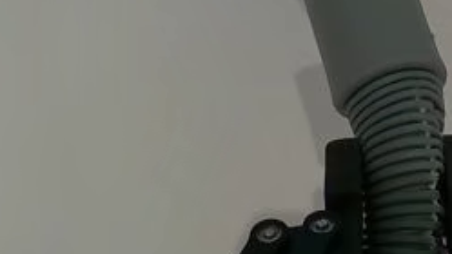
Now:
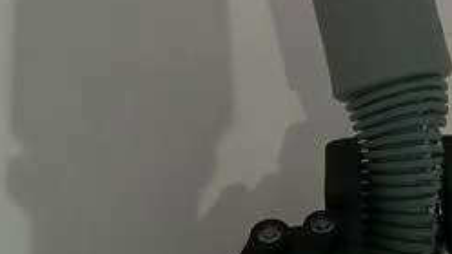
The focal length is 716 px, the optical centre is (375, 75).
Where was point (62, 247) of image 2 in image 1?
out of view
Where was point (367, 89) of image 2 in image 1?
moved
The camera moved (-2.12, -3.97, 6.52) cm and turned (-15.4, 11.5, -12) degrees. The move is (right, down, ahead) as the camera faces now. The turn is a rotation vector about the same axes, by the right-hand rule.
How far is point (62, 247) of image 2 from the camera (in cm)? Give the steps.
Match in image 1: out of view, so can't triangulate
Estimated depth: about 14.8 cm
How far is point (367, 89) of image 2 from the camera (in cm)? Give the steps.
Match in image 1: it moved, so can't triangulate
Estimated depth: about 16.4 cm
